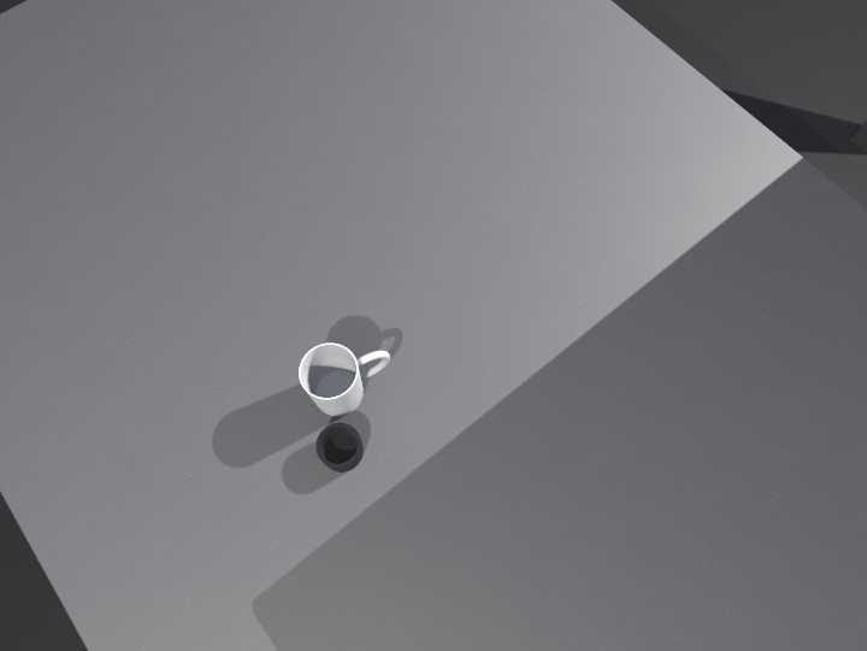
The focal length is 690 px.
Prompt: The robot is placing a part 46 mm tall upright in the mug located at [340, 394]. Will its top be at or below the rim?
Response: Yes.

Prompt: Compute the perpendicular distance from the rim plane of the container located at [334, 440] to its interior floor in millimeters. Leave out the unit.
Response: 34

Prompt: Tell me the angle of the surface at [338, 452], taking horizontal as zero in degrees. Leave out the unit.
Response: 0

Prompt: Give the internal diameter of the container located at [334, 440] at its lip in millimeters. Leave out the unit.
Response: 46

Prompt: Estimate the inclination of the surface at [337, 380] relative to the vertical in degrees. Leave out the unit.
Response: 90

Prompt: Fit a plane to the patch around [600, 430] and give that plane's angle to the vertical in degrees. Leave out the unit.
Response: 90

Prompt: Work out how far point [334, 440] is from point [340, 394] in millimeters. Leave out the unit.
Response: 95

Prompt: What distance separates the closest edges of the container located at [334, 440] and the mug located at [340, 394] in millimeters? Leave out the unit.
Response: 16

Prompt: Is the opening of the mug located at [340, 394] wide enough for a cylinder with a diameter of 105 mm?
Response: No.

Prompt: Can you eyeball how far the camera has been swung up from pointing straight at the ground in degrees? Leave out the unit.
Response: 22

